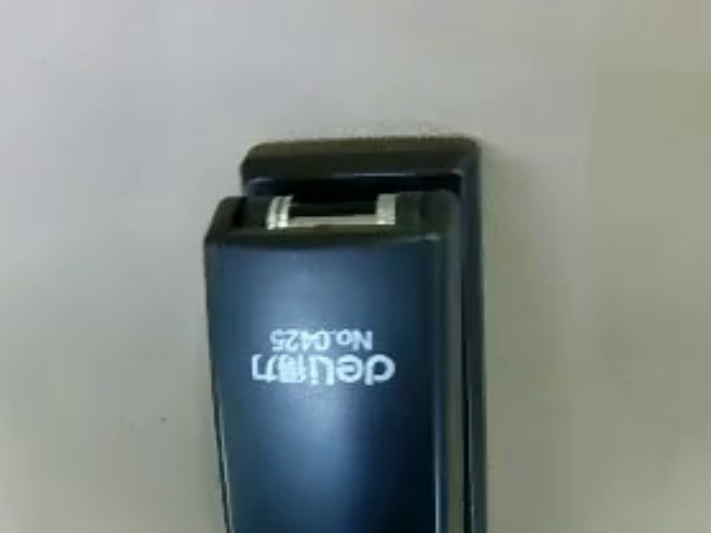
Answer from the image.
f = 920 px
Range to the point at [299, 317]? 99 millimeters
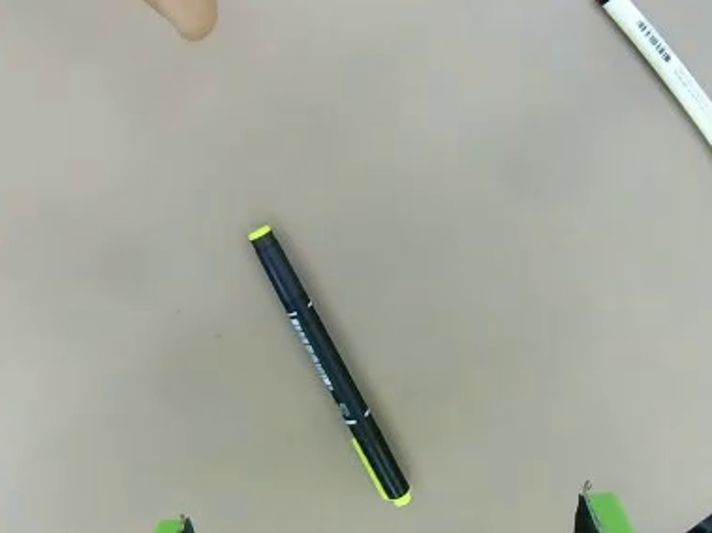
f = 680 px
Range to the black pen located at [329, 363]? 264 millimeters
